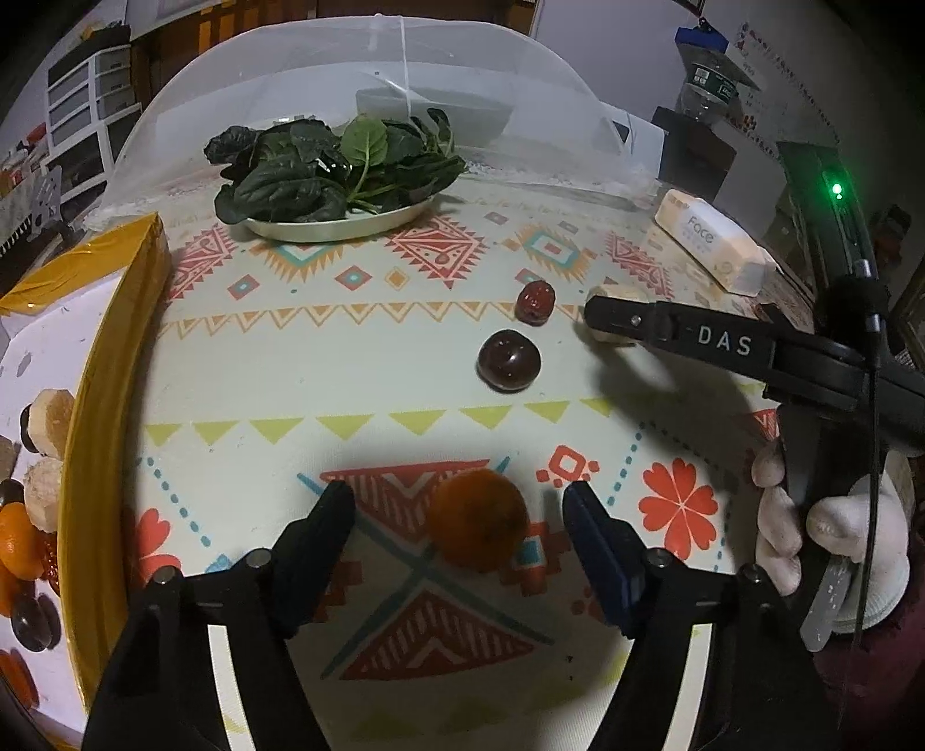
**Question:** How wide should I open the fingers to get around the dark round fruit at (509, 358)?
**Answer:** 2.7 centimeters.

